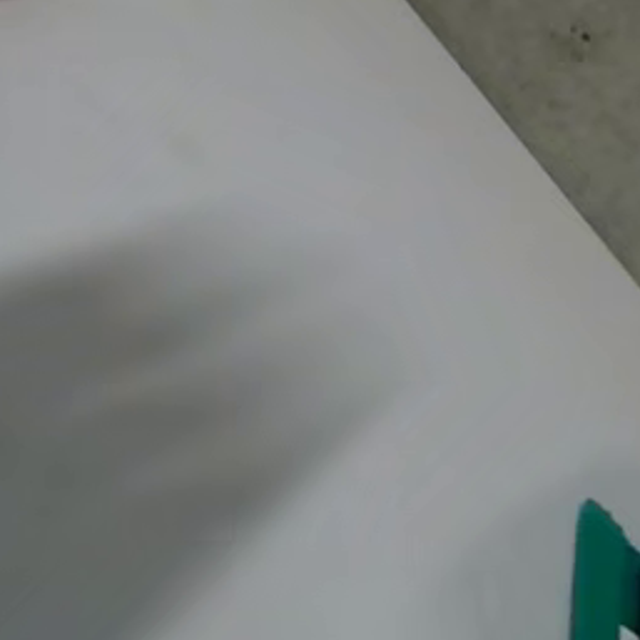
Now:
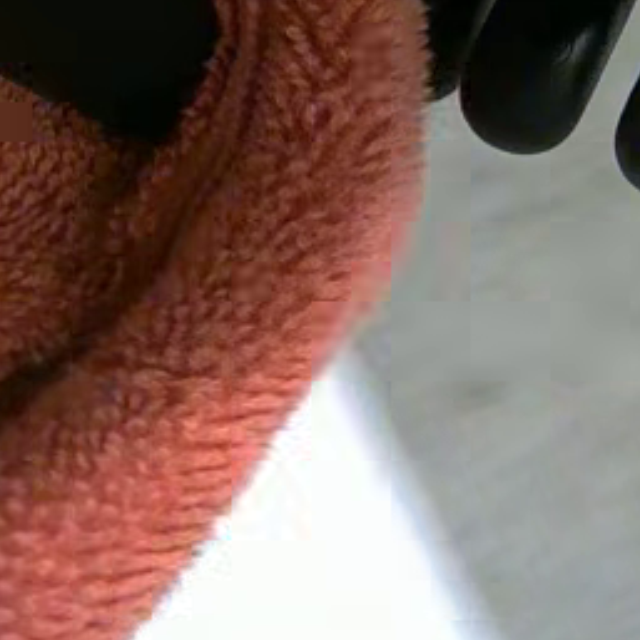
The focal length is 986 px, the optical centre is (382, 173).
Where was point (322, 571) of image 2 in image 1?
[439, 200]
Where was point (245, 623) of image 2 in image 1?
[384, 225]
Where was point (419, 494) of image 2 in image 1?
[508, 159]
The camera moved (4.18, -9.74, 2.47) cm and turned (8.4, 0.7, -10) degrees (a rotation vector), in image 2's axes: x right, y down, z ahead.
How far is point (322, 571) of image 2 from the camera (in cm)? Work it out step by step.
In image 1: (439, 200)
Lens distortion: small
Corrected for the turn = (439, 200) rotated by (-8.4, -0.7, 10) degrees = (409, 354)
Shift in y = 354 - 571 = -217 px
Pixels from centre = 354 - 173 = 181 px
Depth = (focal length * move down - pixels from centre * move ahead) / shift = (986 * (-9.74) - 181 * 2.47) / (-217) = (-9603.64 - 447.07) / (-217) = -10050.71 / (-217) = 46.3 cm
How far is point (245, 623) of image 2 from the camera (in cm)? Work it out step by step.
In image 1: (384, 225)
Lens distortion: small
Corrected for the turn = (384, 225) rotated by (-8.4, -0.7, 10) degrees = (350, 370)
Shift in y = 370 - 623 = -253 px
Pixels from centre = 370 - 173 = 197 px
Depth = (focal length * move down - pixels from centre * move ahead) / shift = (986 * (-9.74) - 197 * 2.47) / (-253) = (-9603.64 - 486.59) / (-253) = -10090.23 / (-253) = 39.9 cm
